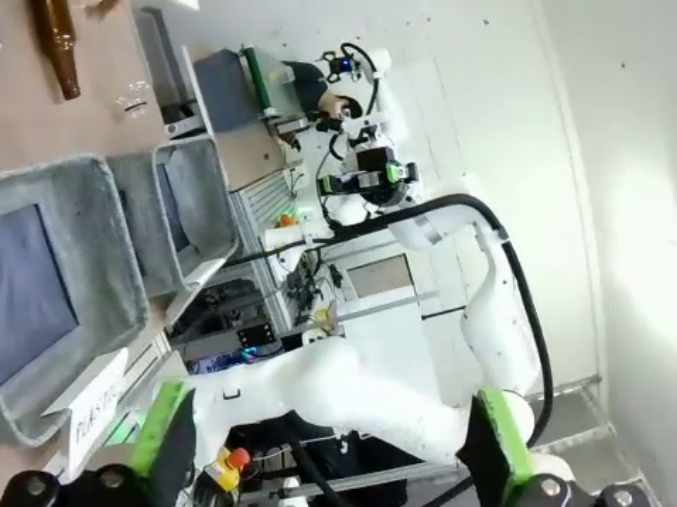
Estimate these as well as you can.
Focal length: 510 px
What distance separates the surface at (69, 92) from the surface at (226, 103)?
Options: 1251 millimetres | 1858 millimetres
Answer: 1251 millimetres
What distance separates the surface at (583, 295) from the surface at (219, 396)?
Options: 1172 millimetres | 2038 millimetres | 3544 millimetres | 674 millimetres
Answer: 3544 millimetres
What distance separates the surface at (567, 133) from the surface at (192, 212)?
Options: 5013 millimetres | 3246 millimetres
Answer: 3246 millimetres
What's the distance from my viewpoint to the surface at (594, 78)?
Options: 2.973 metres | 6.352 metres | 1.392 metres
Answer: 2.973 metres
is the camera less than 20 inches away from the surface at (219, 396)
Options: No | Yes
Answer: No
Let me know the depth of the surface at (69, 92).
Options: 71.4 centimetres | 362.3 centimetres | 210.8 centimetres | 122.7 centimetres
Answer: 71.4 centimetres
